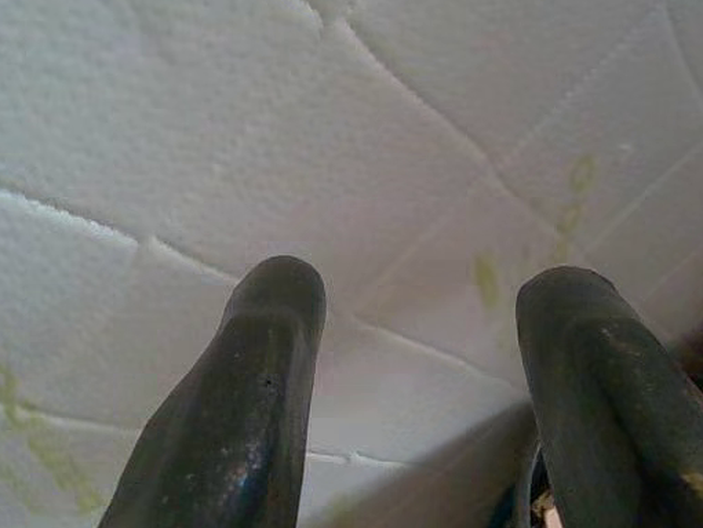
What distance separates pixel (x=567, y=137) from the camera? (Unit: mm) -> 257 millimetres
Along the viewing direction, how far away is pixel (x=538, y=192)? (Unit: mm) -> 275 millimetres
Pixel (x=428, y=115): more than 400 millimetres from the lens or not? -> no
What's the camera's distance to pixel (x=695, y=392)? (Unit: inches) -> 2.5 inches
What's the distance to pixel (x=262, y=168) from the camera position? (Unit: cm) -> 21.1 centimetres
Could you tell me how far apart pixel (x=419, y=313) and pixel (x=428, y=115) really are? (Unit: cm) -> 12.0 centimetres
